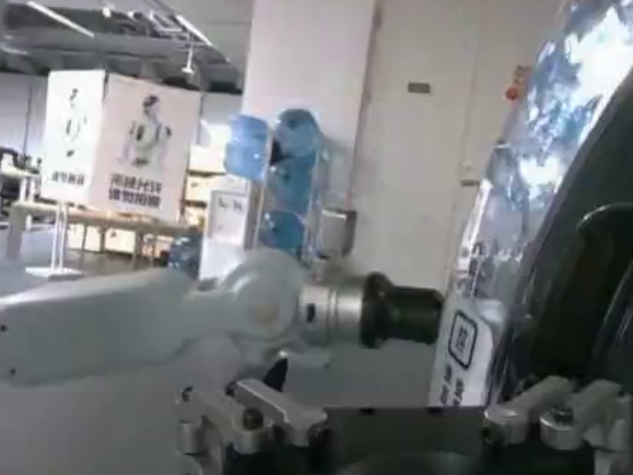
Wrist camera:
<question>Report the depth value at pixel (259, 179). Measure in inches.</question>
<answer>71.6 in</answer>
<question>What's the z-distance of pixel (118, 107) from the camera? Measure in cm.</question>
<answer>187.0 cm</answer>
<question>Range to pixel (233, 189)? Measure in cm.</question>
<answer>181.6 cm</answer>
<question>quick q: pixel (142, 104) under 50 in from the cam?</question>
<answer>No</answer>
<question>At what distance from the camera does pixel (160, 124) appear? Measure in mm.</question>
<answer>1885 mm</answer>
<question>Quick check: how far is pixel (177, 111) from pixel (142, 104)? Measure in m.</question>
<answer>0.124 m</answer>
